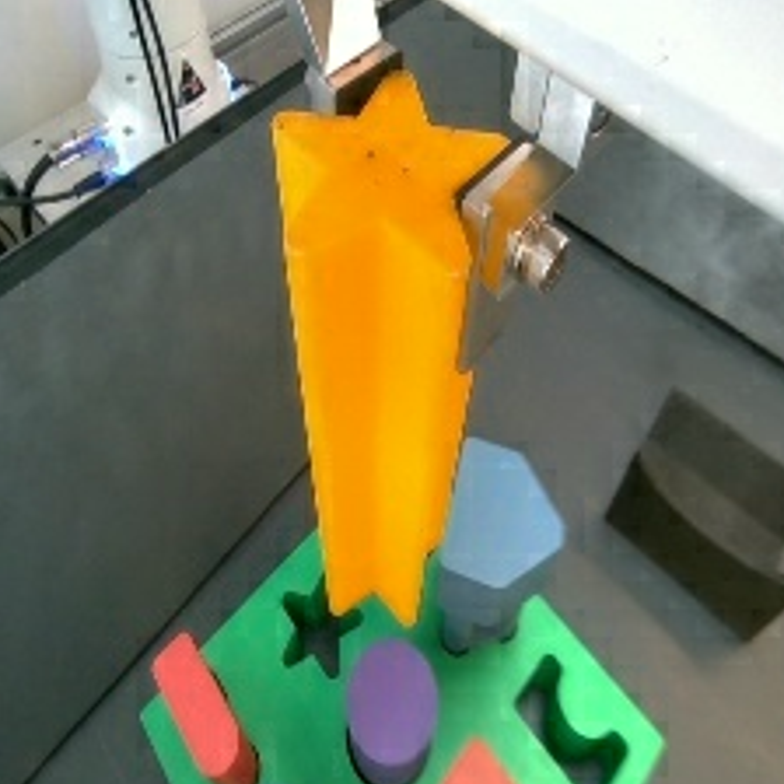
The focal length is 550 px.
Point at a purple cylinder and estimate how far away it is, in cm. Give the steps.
Position in the image: (393, 691)
Endpoints: (348, 715), (435, 715)
Size in the image = 435 - 348 = 87 px
Actual size ~ 4.6 cm
Distance = focal length * actual size / size in the image = 550 * 4.6 / 87 = 29.1 cm
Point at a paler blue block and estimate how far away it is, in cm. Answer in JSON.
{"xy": [502, 537], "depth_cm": 28.2}
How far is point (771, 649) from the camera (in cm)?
40.2
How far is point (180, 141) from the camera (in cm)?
44.3
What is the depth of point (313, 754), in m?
0.33
